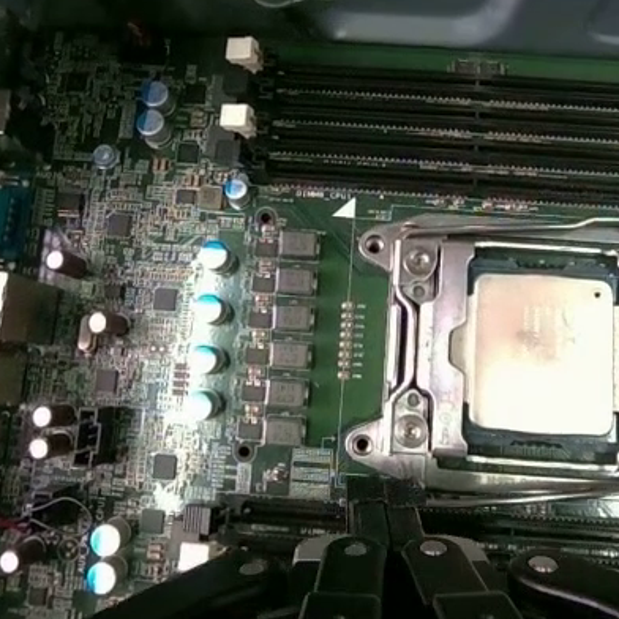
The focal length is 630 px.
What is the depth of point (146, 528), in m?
0.168
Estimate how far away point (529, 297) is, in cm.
16.9
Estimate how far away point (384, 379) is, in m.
0.173
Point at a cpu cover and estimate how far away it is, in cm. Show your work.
Position in the image: (430, 351)
Edge pixels: (535, 225), (535, 499)
Apparent size = 499 − 225 = 274 px
True size ≈ 7.5 cm
Distance = focal length × true size / apparent size = 630 × 7.5 / 274 = 17.2 cm
